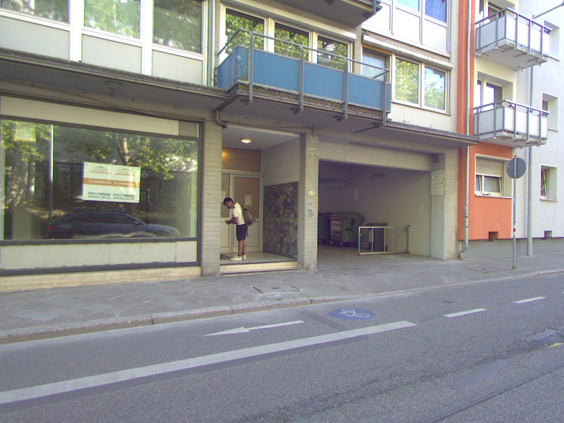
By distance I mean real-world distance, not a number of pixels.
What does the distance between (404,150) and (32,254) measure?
33.1 ft

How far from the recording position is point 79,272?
728 centimetres

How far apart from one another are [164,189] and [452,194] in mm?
9387

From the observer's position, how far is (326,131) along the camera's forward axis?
9.73m

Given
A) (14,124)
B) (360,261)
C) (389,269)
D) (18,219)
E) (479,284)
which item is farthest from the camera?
(18,219)

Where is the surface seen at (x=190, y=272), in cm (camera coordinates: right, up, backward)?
(-198, -129, -825)

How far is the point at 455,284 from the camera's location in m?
8.24

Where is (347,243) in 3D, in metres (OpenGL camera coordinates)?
(2.89, -1.33, -16.16)

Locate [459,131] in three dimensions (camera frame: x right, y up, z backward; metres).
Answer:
(5.28, 2.28, -10.79)

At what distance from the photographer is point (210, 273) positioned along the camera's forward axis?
8344 mm

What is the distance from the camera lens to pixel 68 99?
23.6ft

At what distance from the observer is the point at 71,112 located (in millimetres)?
7213

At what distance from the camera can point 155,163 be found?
514 inches

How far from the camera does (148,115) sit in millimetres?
7824

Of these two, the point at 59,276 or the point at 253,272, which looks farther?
the point at 253,272

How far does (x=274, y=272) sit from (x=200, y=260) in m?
1.67

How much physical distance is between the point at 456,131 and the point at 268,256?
21.5 feet

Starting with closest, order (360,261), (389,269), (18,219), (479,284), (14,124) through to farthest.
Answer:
1. (14,124)
2. (479,284)
3. (389,269)
4. (360,261)
5. (18,219)

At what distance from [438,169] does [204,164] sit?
7773 millimetres

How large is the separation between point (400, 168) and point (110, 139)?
9.68 metres

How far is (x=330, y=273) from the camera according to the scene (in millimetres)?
8911

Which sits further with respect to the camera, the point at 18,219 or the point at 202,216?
the point at 18,219
